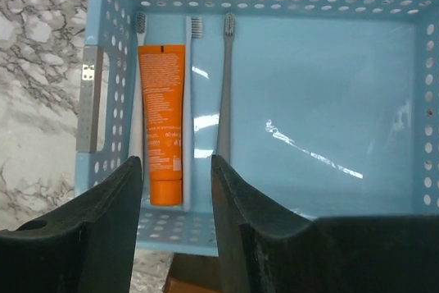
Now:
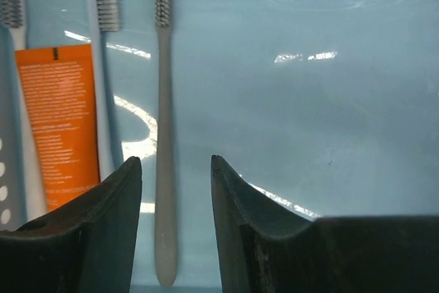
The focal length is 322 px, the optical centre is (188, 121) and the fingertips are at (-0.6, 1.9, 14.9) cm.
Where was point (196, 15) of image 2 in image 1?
[248, 31]
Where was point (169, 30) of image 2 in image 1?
[232, 39]
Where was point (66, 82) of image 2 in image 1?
[168, 65]
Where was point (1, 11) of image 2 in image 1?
[137, 22]
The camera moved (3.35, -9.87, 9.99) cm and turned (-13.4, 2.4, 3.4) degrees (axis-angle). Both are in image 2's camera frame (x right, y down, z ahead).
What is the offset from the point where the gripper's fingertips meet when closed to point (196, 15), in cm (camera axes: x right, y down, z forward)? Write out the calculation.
In image 1: (248, 31)
Lens distortion: small
With the camera's turn undone = (248, 31) rotated by (13.4, -2.4, -3.4) degrees = (231, -60)
Parallax in y = -60 − 15 = -75 px
Pixels from centre = -60 − 121 = -181 px
Depth = (focal length × move down − pixels from centre × move ahead) / parallax = (322 × (-9.87) − (-181) × 9.99) / (-75) = (-3178.14 − (-1808.19)) / (-75) = -1369.95 / (-75) = 18.3 cm
Right of the camera = (x − centre x) × depth / focal length = (196 − 188) × 18.3 / 322 = 0.5 cm
Down from the camera = (y − centre y) × depth / focal length = (15 − 121) × 18.3 / 322 = -6.0 cm
Offset = (right, down, depth) − fingertips = (0.5, -6.0, 18.3) − (-0.6, 1.9, 14.9) = (1.1, -7.9, 3.4) cm
Is that point where the fingertips would close? no
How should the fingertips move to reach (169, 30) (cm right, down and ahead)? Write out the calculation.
In image 1: (232, 39)
Lens distortion: small
With the camera's turn undone = (232, 39) rotated by (13.4, -2.4, -3.4) degrees = (214, -50)
Parallax in y = -50 − 30 = -80 px
Pixels from centre = -50 − 121 = -171 px
Depth = (focal length × move down − pixels from centre × move ahead) / parallax = (322 × (-9.87) − (-171) × 9.99) / (-80) = (-3178.14 − (-1708.29)) / (-80) = -1469.85 / (-80) = 18.4 cm
Right of the camera = (x − centre x) × depth / focal length = (169 − 188) × 18.4 / 322 = -1.1 cm
Down from the camera = (y − centre y) × depth / focal length = (30 − 121) × 18.4 / 322 = -5.2 cm
Offset = (right, down, depth) − fingertips = (-1.1, -5.2, 18.4) − (-0.6, 1.9, 14.9) = (-0.5, -7.1, 3.5) cm
Is that point where the fingertips would close? no
